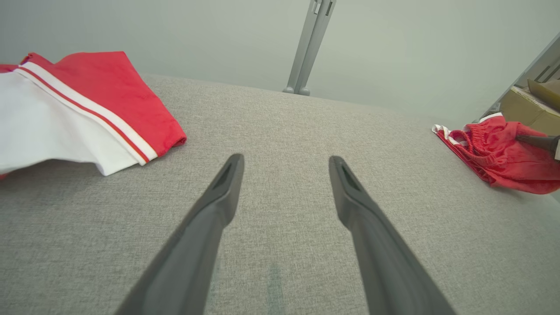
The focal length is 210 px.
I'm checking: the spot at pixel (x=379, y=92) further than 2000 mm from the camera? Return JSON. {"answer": false}
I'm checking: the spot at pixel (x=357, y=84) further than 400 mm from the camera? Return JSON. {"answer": true}
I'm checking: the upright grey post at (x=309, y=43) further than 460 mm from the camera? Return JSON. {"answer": true}
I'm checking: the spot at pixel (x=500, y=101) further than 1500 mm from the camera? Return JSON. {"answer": false}
